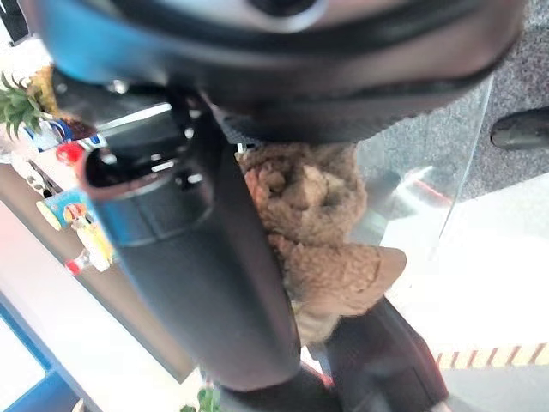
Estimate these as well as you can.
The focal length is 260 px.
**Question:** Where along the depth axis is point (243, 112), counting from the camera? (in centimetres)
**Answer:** 6.3

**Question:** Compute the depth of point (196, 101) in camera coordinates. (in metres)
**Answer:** 0.059

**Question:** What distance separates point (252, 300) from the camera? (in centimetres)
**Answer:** 8.4

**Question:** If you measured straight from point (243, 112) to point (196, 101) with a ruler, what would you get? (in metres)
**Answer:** 0.011

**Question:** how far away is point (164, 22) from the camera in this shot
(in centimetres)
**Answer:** 4.1

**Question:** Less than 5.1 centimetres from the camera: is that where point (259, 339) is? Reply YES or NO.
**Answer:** NO

